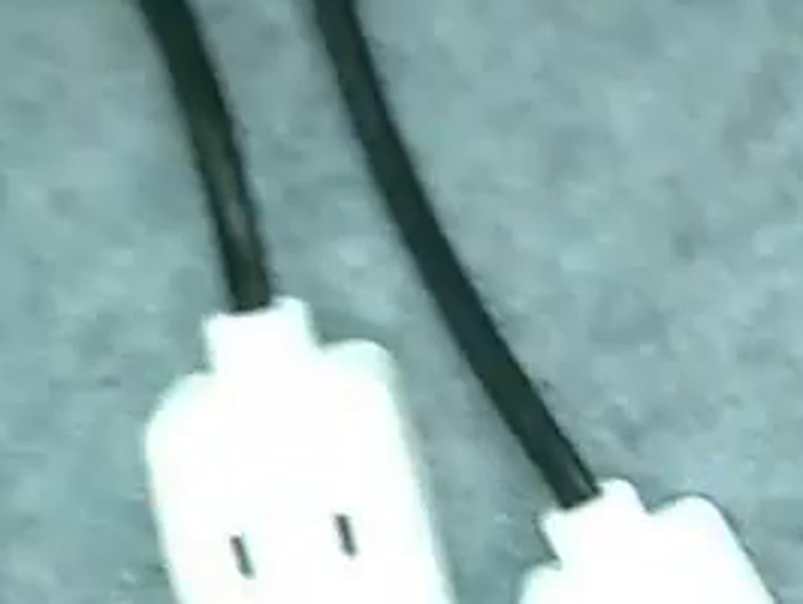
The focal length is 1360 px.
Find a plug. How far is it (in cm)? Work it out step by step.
Pixel: (285, 463)
Endpoints: (169, 572), (429, 507)
Size in the image = √((429 - 169)² + (572 - 507)²) = 268 px
Real size ≈ 3.1 cm
Distance from the camera = focal length × real size / size in the image = 1360 × 3.1 / 268 = 15.7 cm
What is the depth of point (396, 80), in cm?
15.2
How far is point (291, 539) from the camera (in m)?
0.152
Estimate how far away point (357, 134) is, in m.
0.153
